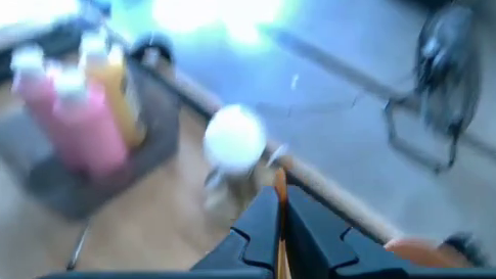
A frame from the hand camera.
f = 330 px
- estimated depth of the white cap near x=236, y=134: 30.1 centimeters
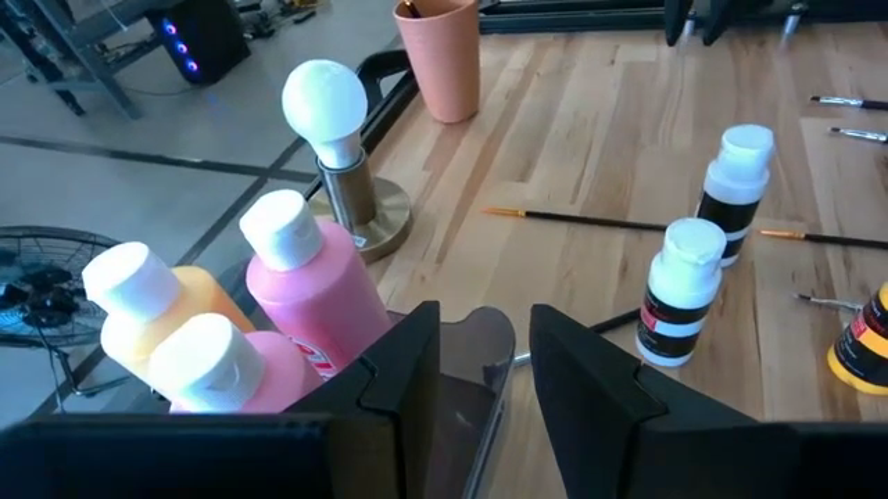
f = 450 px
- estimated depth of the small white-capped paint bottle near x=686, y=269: 21.6 centimeters
